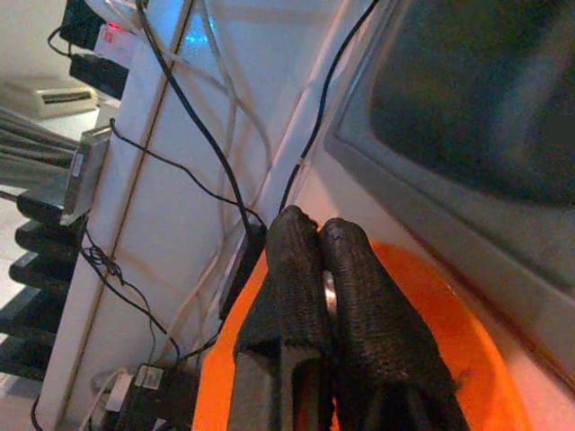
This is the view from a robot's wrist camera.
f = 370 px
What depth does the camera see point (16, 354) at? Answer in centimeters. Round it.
Somewhere near 59 cm.
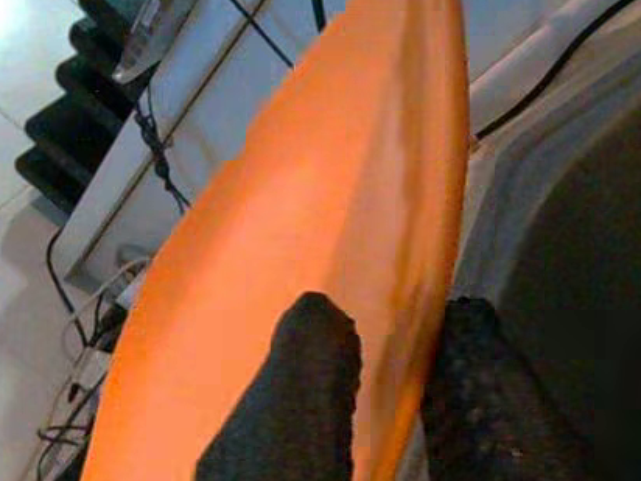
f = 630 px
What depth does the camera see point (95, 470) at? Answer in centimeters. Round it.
Somewhere near 25 cm.
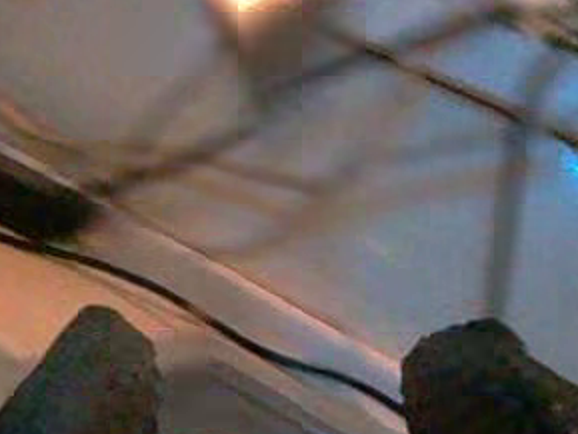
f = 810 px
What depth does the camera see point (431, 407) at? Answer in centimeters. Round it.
Somewhere near 10 cm.
